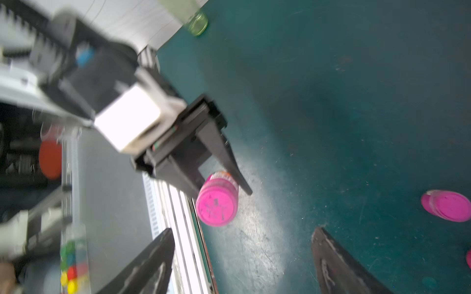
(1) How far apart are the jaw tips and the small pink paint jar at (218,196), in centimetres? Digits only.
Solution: 4.1
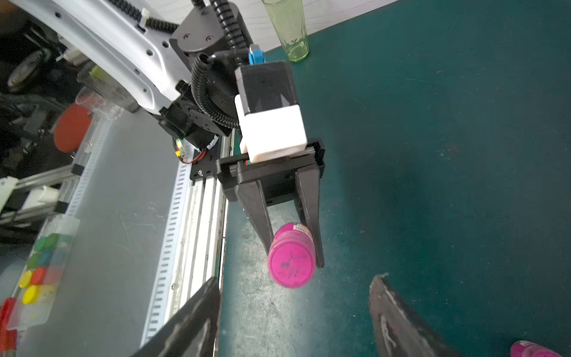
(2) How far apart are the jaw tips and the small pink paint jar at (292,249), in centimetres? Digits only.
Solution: 4.0
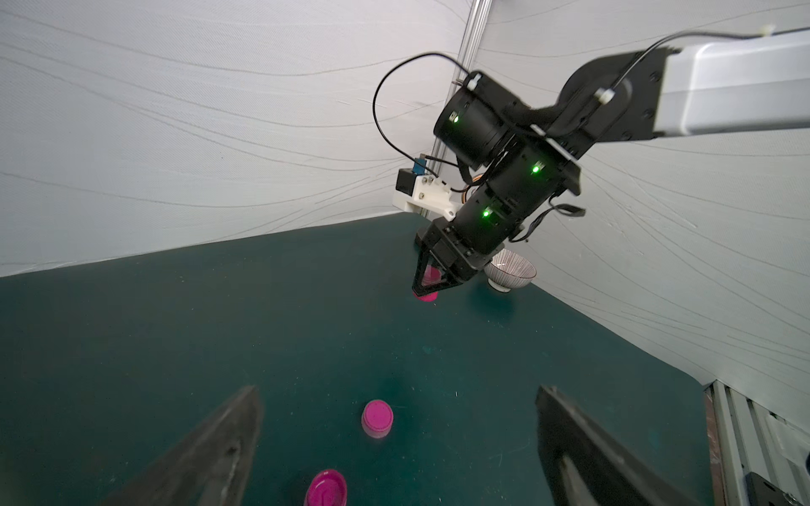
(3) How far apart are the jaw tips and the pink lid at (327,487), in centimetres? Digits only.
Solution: 19.6
